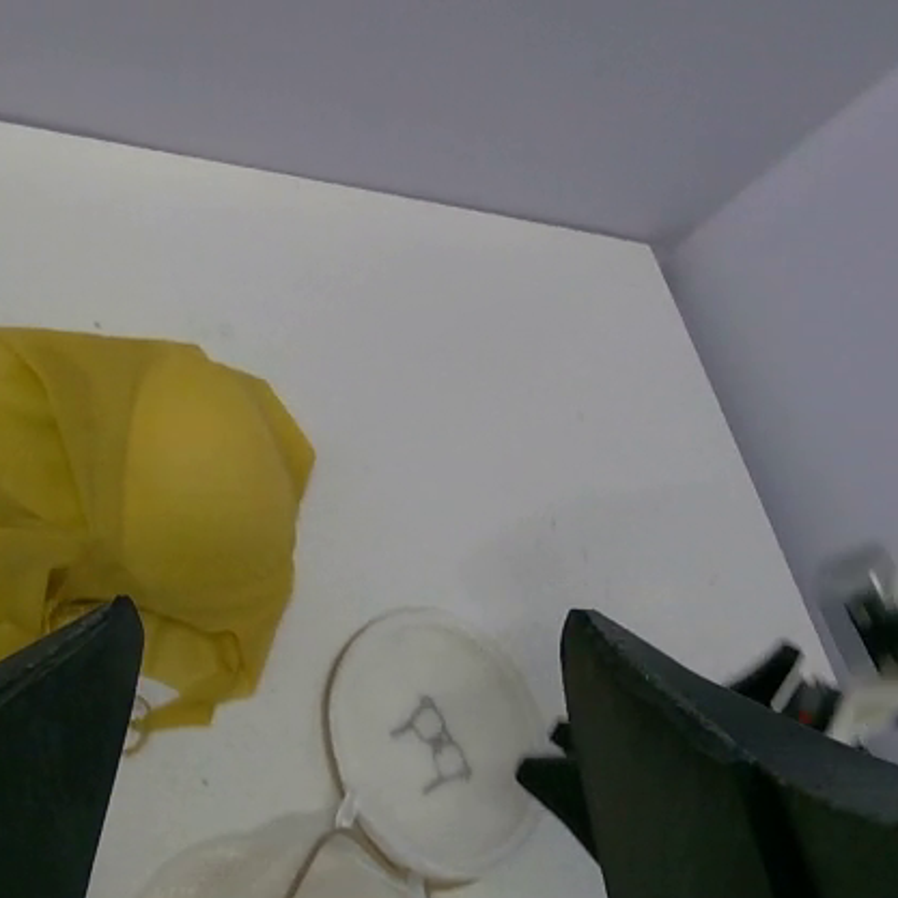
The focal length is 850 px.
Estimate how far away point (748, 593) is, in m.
0.74
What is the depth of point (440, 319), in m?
0.67
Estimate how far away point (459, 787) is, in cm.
50.6
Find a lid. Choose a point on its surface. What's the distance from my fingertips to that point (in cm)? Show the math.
Where the fingertips would meet: at (348, 622), depth: about 14.9 cm
Lid: at (436, 720), depth: about 51.6 cm
Forward = object depth - fingertip depth = 51.6 - 14.9 = 36.7 cm
Right of the fingertips: about 3.9 cm
Down from the fingertips: about 10.3 cm
Distance = sqrt(forward^2 + right^2 + down^2) = sqrt(36.7^2 + 3.9^2 + 10.3^2) = 38.3 cm
